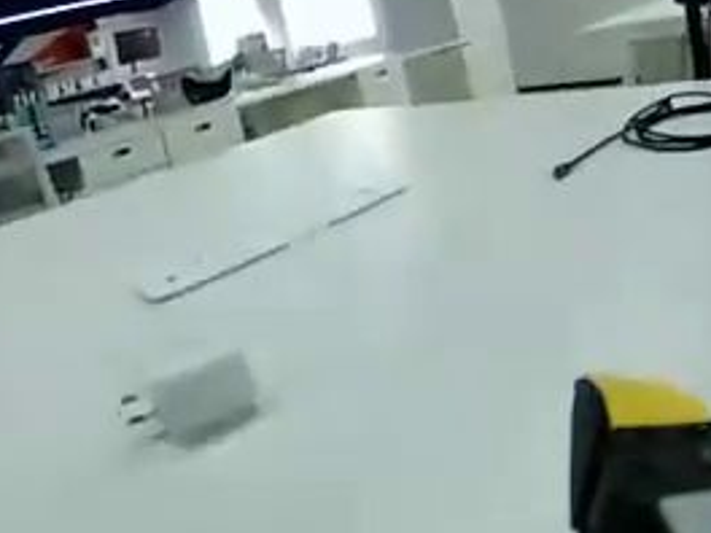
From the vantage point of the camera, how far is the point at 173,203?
2.379 ft

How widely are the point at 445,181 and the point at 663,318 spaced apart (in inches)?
13.29

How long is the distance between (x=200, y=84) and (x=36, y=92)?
2.83 m

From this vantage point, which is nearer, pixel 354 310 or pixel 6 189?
pixel 354 310

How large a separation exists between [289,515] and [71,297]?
0.35 meters

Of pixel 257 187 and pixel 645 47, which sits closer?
pixel 257 187

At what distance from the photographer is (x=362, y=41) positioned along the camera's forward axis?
17.568 feet

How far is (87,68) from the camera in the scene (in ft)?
16.70

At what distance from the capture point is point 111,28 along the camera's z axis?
5.09 metres

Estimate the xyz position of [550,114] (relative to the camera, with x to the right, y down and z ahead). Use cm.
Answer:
(27.1, -19.0, 72.2)

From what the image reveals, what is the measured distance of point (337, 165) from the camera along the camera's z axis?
0.74 m

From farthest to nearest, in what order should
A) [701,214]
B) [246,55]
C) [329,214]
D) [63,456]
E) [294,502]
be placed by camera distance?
[246,55] > [329,214] > [701,214] > [63,456] > [294,502]

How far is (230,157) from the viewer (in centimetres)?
97.5

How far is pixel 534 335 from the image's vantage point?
289mm

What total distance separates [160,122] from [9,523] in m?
2.49

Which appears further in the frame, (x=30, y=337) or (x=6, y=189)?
(x=6, y=189)

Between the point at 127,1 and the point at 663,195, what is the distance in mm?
5956

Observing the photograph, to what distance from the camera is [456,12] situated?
4.07 metres

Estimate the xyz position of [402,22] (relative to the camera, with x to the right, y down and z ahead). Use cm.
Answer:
(44.9, -201.5, 447.3)

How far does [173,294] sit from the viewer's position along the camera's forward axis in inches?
17.30

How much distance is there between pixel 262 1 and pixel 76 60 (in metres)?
2.08

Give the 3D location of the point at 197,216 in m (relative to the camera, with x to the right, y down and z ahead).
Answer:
(-0.184, -0.056, 0.646)

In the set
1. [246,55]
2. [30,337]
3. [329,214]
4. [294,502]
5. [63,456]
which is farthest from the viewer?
[246,55]
